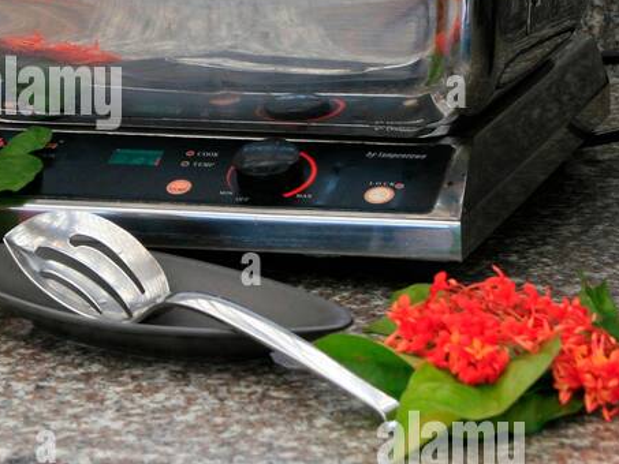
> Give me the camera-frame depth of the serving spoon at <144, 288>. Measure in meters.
The distance from the camera to the serving spoon at <144, 288> is 1.944 meters.
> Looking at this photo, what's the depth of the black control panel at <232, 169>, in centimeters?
The black control panel at <232, 169> has a depth from the camera of 208.3 centimeters.
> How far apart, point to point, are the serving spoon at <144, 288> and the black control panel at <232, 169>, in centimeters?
From the serving spoon at <144, 288> to the black control panel at <232, 169> it is 16.8 centimeters.
